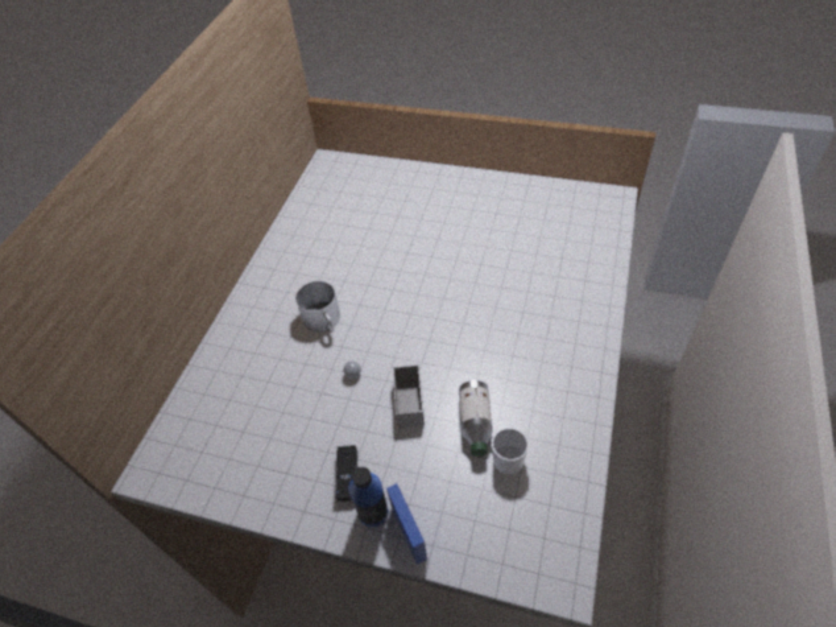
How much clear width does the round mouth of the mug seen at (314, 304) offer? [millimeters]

83 mm

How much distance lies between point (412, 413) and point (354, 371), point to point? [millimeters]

159 mm

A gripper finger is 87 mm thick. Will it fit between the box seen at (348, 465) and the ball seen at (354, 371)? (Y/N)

Y

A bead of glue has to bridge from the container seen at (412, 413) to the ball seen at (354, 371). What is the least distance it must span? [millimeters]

69 mm

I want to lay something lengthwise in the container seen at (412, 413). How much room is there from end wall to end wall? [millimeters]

101 mm

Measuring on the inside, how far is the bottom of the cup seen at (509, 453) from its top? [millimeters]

58 mm

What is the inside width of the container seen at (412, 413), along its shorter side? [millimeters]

47 mm

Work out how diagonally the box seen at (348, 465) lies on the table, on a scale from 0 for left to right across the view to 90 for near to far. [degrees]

87°

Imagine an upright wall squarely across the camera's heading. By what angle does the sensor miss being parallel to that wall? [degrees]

51°

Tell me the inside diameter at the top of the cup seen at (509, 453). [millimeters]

59 mm

